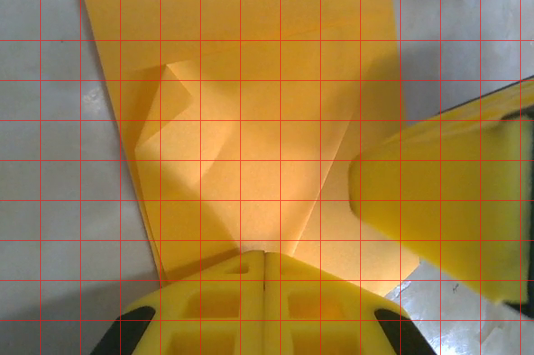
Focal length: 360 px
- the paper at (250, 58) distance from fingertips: 5.6 cm
